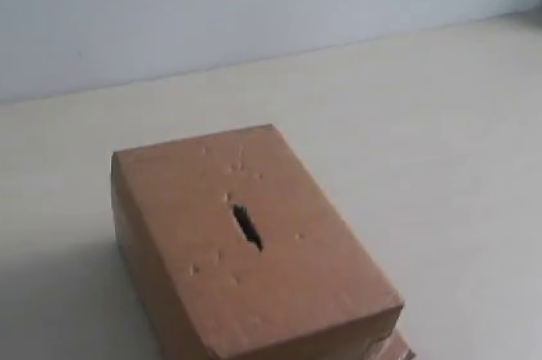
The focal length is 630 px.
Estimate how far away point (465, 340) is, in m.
0.505
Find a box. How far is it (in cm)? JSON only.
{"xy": [267, 299], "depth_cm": 38.3}
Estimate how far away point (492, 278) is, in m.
0.551
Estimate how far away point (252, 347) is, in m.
0.360
